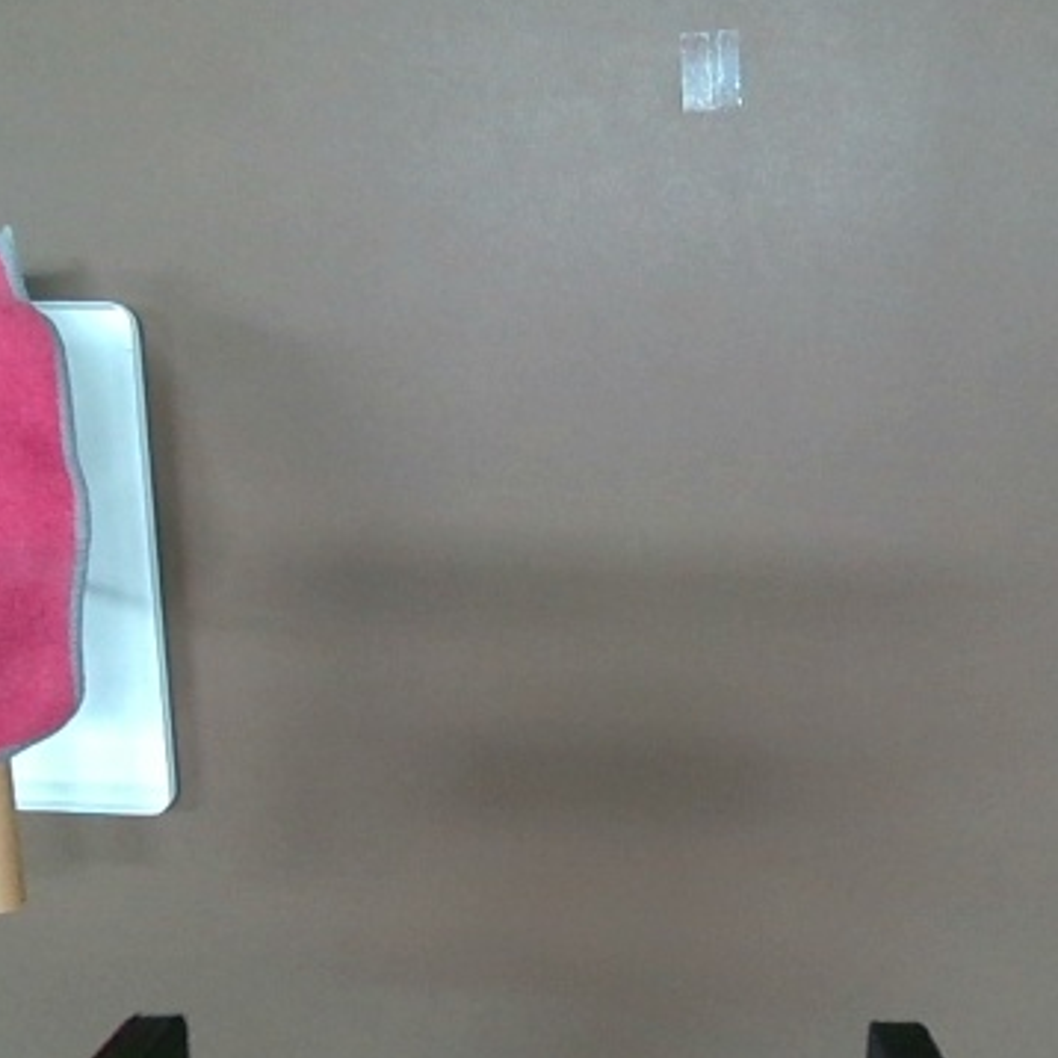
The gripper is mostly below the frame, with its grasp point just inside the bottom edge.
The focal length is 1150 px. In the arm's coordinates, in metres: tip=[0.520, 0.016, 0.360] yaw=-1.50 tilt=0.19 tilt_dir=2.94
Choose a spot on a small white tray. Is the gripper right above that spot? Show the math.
Small white tray: pixel (125, 571)
Spot straight below the gripper: (624, 527)
Offset right in the image ≈ -0.228 m
Offset up in the image ≈ -0.016 m
Image right, in the arm's axes = (cos(yaw), sin(yaw)) = (cos(-1.50), sin(-1.50)) = (0.071, -0.997)
Image up, in the arm's axes = (-sin(yaw), cos(yaw)) = (0.997, 0.071)
Move = offset right × image right + offset up × image up = -0.228 × (0.071, -0.997) + (-0.016) × (0.997, 0.071) = (-0.032, 0.226) m
Goal = tip + move = (0.520, 0.016) + (-0.032, 0.226) = (0.488, 0.242) m
Distance to move = √((-0.032)² + 0.226²) = 0.228 m
Lined up (within 0.02 m)? 0.228 ≥ 0.02, so no
